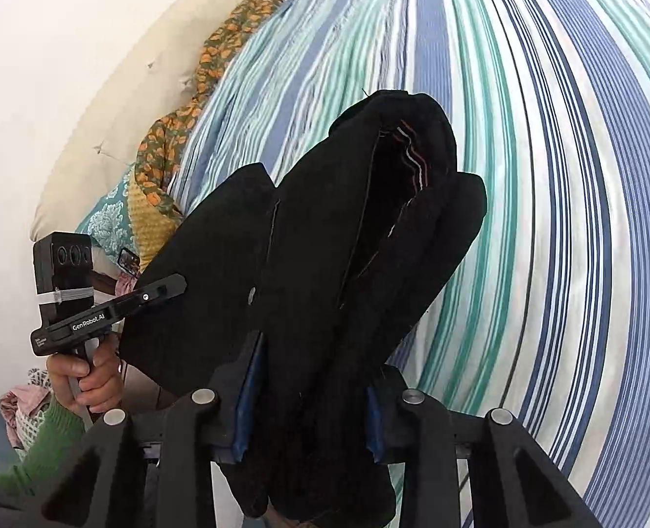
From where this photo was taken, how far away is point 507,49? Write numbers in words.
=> Eighteen centimetres
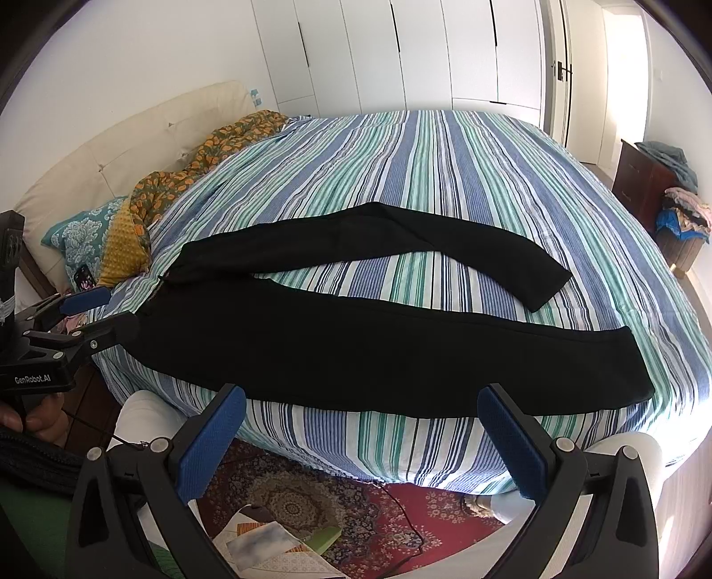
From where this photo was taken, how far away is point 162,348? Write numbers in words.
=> Thirty-nine centimetres
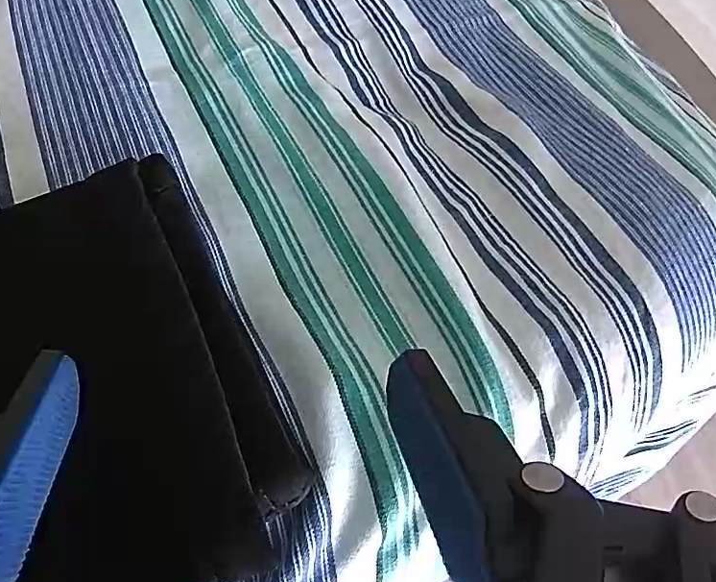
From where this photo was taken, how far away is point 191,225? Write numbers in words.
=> Nineteen centimetres
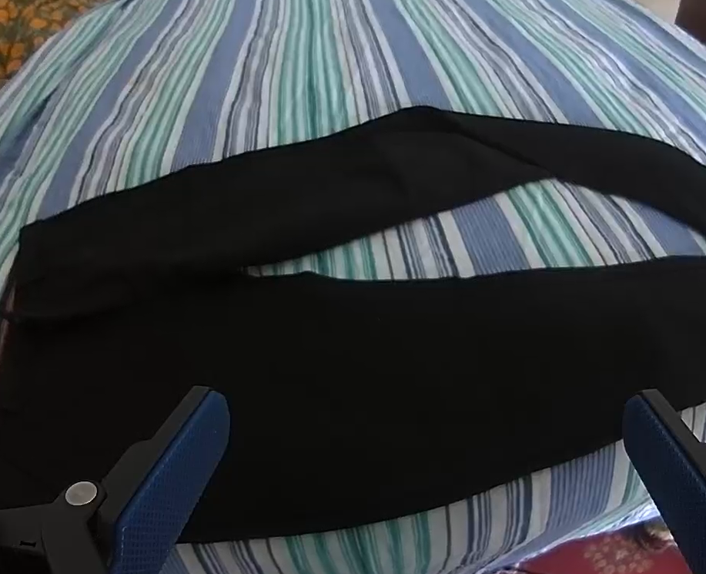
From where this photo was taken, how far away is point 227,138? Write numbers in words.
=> Fifty-six centimetres
